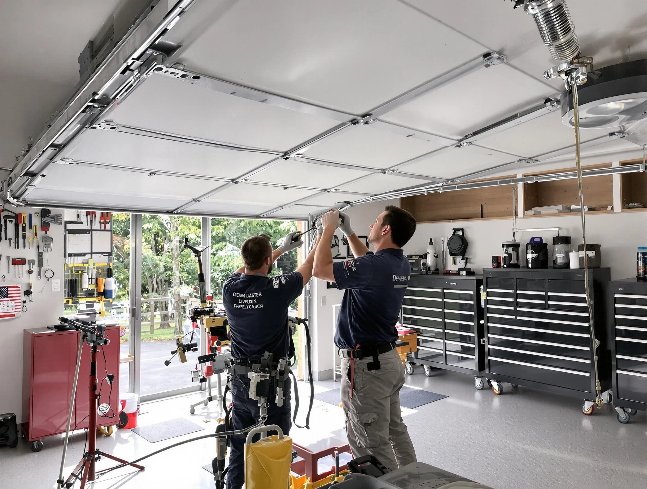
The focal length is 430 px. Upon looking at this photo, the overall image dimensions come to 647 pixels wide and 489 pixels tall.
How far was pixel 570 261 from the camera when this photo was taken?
183 inches

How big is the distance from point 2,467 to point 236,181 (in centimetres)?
296

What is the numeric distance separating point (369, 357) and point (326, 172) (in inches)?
53.3

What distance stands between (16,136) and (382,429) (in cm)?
396

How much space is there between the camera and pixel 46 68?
3.30m

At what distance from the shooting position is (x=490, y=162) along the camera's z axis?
309 cm

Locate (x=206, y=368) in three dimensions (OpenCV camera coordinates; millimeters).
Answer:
(-1116, 1184, 4117)

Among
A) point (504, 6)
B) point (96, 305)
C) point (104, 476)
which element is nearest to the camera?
point (504, 6)

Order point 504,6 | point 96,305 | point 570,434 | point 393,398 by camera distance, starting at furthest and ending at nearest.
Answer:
1. point 96,305
2. point 570,434
3. point 393,398
4. point 504,6

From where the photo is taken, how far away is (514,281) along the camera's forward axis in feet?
16.5

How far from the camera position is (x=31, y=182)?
108 inches

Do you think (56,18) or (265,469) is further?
(56,18)

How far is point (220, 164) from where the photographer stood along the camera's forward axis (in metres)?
2.64

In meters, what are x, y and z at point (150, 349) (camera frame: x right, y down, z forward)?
(-2.09, 1.28, 5.23)

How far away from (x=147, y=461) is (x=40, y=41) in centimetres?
326

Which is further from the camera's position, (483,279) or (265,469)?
(483,279)

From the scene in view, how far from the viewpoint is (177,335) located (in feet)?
17.7

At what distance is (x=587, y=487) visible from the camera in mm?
3027

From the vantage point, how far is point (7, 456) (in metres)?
3.62

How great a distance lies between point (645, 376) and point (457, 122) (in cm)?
345

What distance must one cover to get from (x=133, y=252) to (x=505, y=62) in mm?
4594

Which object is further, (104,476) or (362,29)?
(104,476)

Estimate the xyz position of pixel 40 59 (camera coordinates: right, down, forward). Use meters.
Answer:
(-2.06, -1.35, 3.15)
